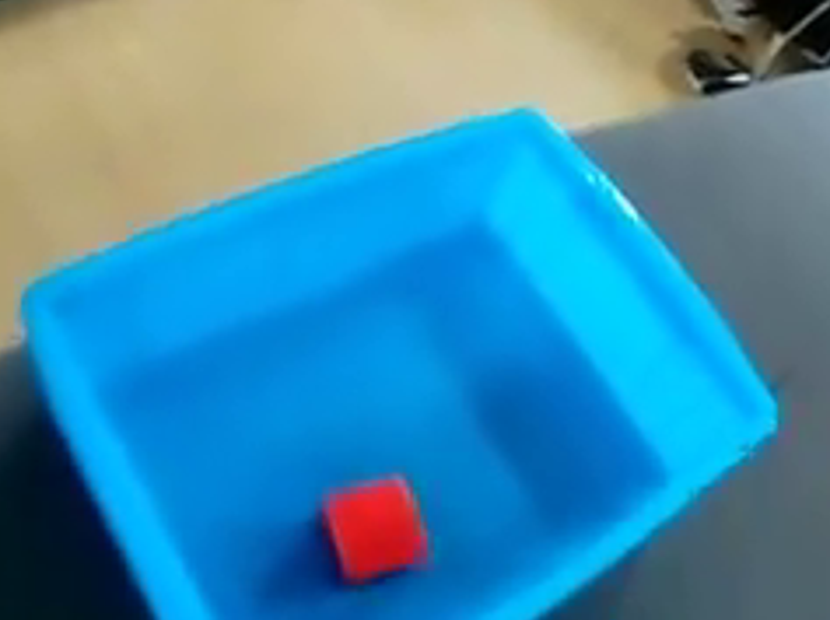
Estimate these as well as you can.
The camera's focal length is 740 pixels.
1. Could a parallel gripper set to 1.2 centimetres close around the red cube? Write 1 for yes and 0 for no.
0
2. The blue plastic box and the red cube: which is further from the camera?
the blue plastic box
